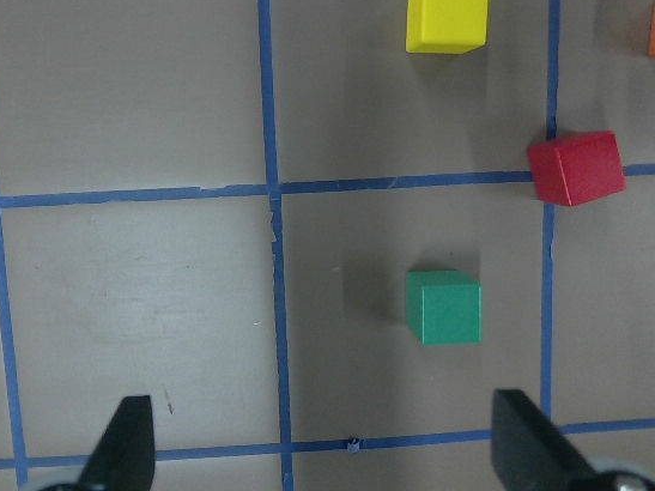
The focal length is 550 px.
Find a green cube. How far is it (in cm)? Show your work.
Location: (443, 299)
Opposite edges: (406, 307), (480, 307)
Size in pixels = 480 - 406 = 74 px
Real size ≈ 6.1 cm
Distance = focal length × real size / size in pixels = 550 × 6.1 / 74 = 45.3 cm
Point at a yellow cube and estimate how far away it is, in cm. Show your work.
Location: (446, 5)
Opposite edges: (407, 13), (486, 16)
Size in pixels = √((486 - 407)² + (16 - 13)²) = 79 px
Real size ≈ 6.0 cm
Distance = focal length × real size / size in pixels = 550 × 6.0 / 79 = 41.8 cm
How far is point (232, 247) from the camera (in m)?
0.485
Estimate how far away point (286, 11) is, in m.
0.461
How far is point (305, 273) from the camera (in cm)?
49.0
